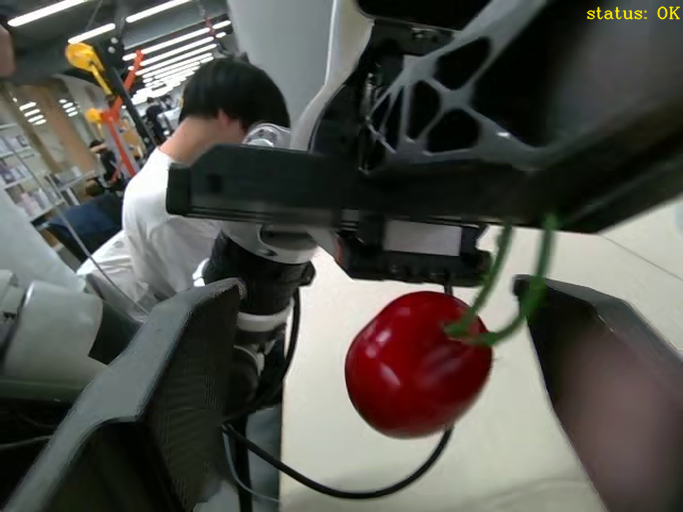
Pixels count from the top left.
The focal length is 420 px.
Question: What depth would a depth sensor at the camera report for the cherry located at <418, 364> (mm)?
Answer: 79 mm

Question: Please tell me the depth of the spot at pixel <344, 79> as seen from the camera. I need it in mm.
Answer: 113 mm

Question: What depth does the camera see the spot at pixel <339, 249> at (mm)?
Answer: 105 mm

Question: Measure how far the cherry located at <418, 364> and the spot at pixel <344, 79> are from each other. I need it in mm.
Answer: 78 mm

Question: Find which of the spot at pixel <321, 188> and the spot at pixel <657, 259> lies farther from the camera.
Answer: the spot at pixel <657, 259>

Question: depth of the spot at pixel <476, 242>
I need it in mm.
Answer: 104 mm

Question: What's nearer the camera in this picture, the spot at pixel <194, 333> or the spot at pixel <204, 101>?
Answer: the spot at pixel <194, 333>

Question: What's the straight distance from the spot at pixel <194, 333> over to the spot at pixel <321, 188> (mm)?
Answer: 40 mm

